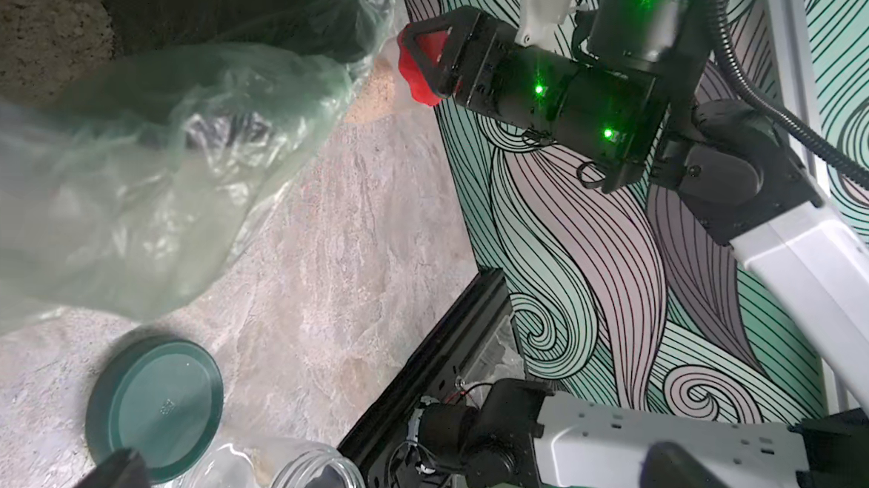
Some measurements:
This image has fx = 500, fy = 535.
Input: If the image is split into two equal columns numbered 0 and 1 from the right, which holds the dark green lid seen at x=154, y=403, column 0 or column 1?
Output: column 1
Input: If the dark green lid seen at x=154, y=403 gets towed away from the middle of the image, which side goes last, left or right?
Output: right
